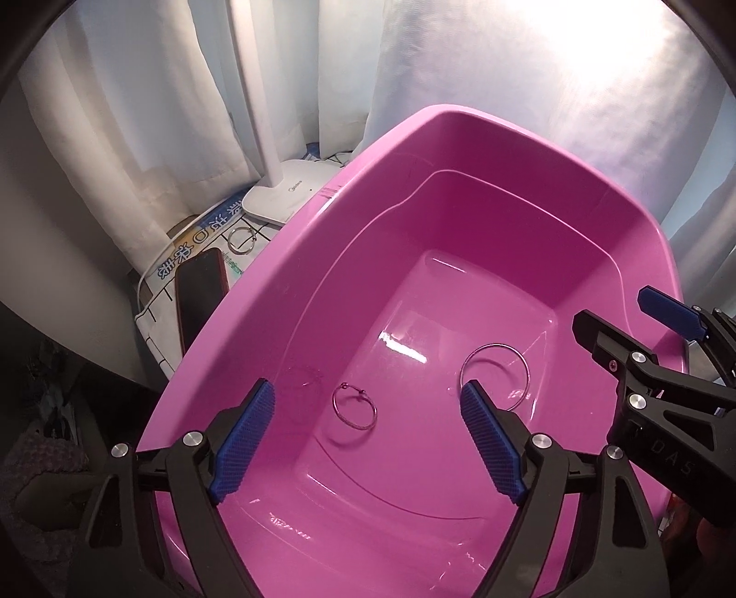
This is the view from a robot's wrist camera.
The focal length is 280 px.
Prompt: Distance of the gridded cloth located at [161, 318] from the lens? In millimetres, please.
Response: 306

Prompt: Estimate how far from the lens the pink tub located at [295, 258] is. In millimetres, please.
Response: 120

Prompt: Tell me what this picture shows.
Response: Black gripper jaws with blue pads reach over a pink plastic tub holding two thin metal rings, with a phone and a white stand beside it.

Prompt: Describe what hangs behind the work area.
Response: Pale, whitish curtains hang behind the work area.

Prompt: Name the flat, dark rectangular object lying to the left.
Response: It is a smartphone with a dark screen.

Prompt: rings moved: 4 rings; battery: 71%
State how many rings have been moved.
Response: 4 rings

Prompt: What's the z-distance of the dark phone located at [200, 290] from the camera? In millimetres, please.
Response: 318

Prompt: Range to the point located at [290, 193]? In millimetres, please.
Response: 375

